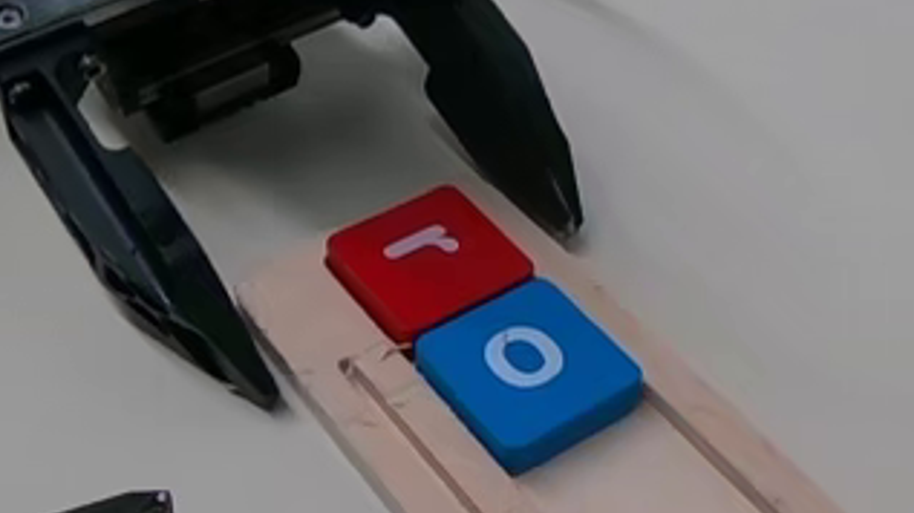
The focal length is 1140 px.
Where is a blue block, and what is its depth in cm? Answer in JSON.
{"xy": [531, 376], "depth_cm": 21.0}
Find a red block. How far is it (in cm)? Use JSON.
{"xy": [431, 260], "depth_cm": 22.8}
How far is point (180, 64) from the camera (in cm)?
24.0
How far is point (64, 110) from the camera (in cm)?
21.2
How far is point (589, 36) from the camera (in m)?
0.291
